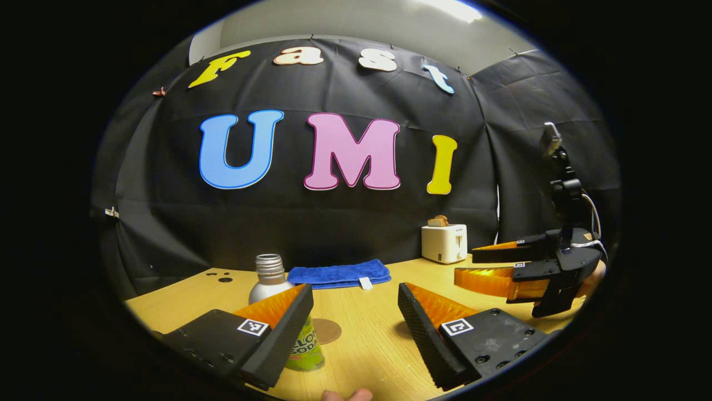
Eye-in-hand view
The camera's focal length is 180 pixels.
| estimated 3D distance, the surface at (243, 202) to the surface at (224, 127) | 30.0 centimeters |
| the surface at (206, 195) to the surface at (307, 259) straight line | 42.4 centimeters |
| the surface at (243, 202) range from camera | 46.7 centimeters |
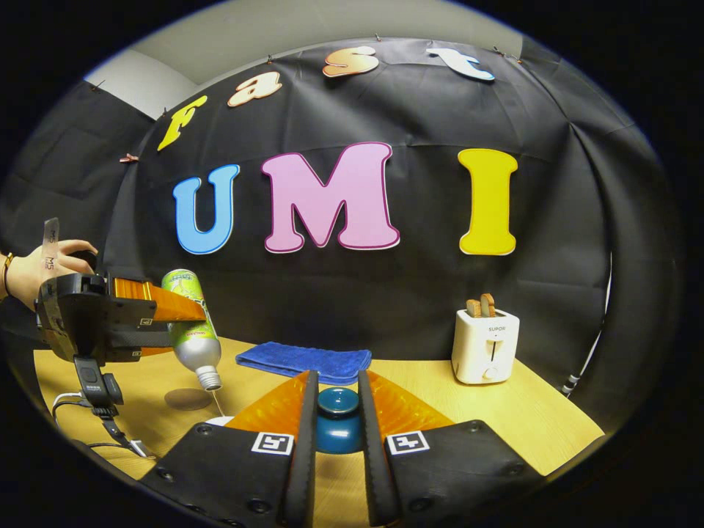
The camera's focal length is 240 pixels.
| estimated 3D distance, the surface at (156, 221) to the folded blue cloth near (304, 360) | 94.8 centimeters |
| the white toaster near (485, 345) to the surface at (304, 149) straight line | 72.1 centimeters |
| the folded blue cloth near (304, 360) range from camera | 57.7 centimeters |
